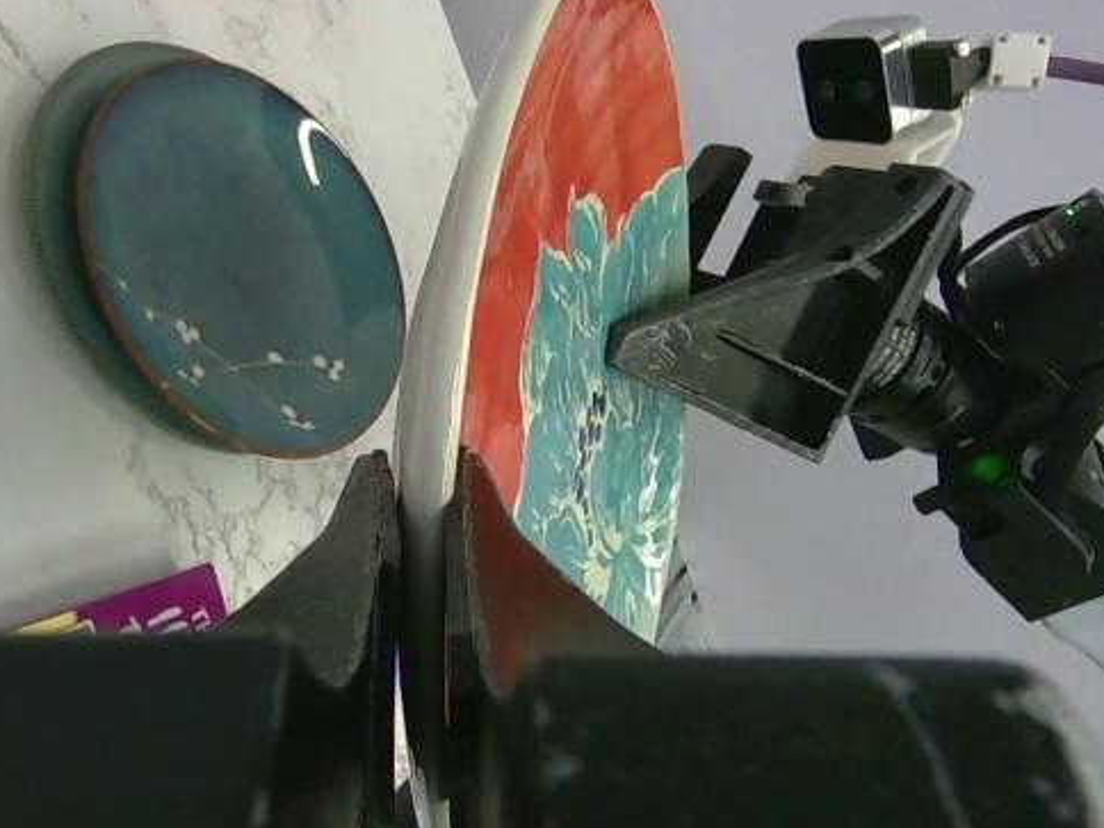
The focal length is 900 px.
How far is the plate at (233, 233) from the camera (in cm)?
43.8
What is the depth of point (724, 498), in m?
0.835
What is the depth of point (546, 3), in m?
0.155
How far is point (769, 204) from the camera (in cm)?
35.2
